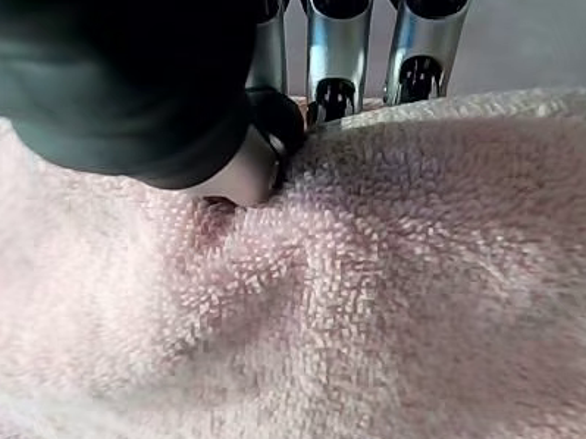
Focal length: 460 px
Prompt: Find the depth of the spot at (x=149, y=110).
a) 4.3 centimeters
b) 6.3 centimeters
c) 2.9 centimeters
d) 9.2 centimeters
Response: b

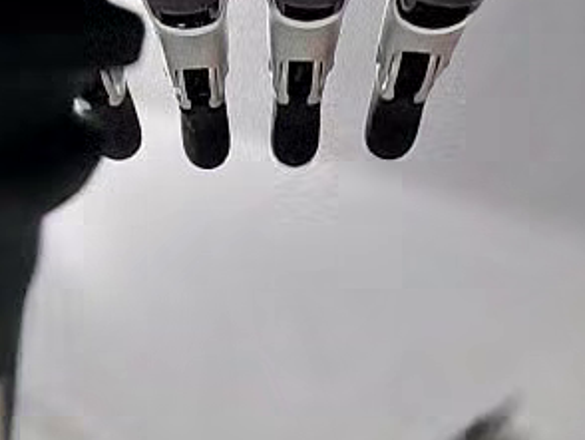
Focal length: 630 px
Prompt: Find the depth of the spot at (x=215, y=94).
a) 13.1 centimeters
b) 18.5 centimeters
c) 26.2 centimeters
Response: b

